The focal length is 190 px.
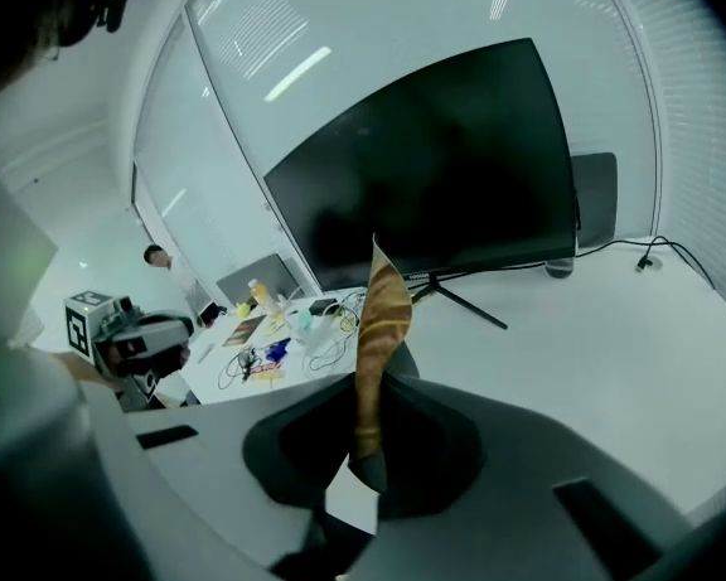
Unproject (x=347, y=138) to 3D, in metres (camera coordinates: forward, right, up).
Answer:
(0.288, -0.031, 0.276)

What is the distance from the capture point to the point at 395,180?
304 mm

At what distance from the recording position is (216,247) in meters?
0.955

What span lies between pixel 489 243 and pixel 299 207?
0.422 metres

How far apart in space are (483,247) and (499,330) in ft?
0.547

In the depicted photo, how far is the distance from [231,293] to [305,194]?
3.503 feet

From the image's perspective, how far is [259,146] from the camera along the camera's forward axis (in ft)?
1.680

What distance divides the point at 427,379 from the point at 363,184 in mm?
384

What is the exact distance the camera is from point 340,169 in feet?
1.085

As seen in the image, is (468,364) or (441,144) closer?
(441,144)

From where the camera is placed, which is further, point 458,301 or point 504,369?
point 458,301

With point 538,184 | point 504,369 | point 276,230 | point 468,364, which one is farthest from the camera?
point 276,230

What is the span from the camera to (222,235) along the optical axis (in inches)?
33.89

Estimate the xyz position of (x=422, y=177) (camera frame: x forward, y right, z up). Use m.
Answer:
(0.281, 0.099, 0.190)

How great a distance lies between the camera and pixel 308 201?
40.6 centimetres

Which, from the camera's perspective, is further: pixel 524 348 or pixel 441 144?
pixel 524 348

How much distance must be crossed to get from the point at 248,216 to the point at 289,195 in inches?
16.73

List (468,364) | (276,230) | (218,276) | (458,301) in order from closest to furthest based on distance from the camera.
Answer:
(468,364) → (458,301) → (276,230) → (218,276)

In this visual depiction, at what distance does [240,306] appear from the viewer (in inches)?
41.02

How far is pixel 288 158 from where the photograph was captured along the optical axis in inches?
14.13

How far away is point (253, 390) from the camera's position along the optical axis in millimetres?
497

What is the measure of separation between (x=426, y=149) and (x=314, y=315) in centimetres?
53.8

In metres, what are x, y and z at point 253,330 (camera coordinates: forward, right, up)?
(0.833, -0.517, -0.193)
